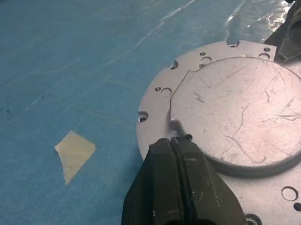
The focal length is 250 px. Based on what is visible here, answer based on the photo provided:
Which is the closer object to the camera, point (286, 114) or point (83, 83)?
point (286, 114)

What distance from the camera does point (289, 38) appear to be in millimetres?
125

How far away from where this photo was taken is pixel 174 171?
73 mm

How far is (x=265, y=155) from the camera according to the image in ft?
0.304

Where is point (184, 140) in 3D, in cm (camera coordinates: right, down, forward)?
(1.3, 1.1, 9.2)

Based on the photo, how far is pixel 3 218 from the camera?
124 millimetres

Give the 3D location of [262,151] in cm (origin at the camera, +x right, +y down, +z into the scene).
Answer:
(4.3, 1.5, 9.4)

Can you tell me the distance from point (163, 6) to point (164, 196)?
0.934 feet

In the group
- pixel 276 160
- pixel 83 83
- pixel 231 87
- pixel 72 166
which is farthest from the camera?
pixel 83 83

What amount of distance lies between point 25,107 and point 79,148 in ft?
0.214

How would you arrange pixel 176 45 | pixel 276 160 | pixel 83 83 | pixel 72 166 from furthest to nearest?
pixel 176 45, pixel 83 83, pixel 72 166, pixel 276 160

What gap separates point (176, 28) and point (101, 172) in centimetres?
18.4

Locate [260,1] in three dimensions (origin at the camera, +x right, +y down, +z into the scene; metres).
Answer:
(0.132, -0.135, 0.302)

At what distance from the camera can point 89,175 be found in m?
0.139

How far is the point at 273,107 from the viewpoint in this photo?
0.105 meters

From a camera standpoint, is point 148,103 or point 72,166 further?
point 72,166

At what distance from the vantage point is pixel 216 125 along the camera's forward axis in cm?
10.3

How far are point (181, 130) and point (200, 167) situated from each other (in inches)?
1.31

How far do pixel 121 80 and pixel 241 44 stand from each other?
0.099m

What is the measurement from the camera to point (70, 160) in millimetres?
147

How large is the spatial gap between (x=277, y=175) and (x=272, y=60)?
0.199 ft

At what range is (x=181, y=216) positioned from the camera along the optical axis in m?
0.060

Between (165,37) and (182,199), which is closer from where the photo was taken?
(182,199)
